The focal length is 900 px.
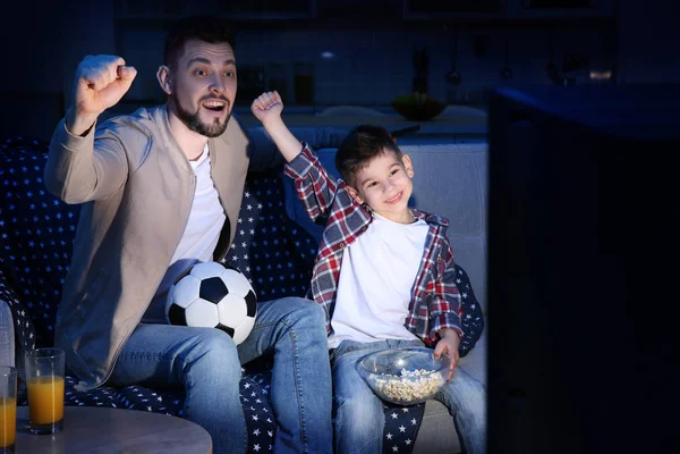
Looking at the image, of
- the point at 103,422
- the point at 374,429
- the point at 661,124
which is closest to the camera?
the point at 661,124

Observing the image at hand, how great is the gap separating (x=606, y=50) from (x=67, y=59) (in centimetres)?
292

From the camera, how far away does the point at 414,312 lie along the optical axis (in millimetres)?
2184

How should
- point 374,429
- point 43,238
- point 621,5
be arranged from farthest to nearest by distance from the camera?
point 621,5 → point 43,238 → point 374,429

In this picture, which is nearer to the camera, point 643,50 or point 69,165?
point 69,165

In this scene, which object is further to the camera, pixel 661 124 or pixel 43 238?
pixel 43 238

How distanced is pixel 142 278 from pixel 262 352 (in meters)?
0.33

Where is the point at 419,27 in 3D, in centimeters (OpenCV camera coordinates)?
(45, -111, 502)

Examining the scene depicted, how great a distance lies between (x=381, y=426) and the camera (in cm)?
192

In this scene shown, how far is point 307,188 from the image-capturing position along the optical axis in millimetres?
2217

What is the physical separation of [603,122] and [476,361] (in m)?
1.92

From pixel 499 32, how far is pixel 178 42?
3192 mm

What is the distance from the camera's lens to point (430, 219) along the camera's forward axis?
2277 mm

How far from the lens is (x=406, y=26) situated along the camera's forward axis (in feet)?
16.4

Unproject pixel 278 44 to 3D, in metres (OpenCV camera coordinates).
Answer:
(-0.34, -1.01, 4.99)

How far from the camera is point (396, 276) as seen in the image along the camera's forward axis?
85.7 inches

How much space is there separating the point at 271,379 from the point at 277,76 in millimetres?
3154

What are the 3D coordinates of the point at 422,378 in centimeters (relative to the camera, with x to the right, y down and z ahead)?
(18, 32, 191)

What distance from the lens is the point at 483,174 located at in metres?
2.64

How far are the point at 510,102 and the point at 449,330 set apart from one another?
1719 mm

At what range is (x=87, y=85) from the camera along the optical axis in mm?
1627

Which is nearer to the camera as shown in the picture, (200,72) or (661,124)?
(661,124)

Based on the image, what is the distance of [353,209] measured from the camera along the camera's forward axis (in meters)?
2.19
